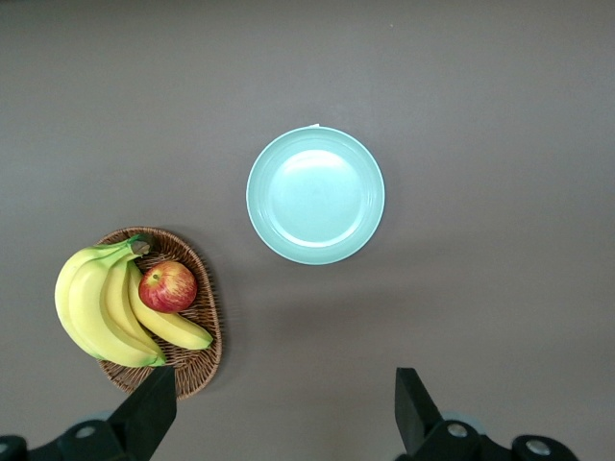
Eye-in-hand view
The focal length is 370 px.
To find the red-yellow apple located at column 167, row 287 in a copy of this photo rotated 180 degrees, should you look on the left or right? right
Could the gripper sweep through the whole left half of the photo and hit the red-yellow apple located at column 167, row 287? yes
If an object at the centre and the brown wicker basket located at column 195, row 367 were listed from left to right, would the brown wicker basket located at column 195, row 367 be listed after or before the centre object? before
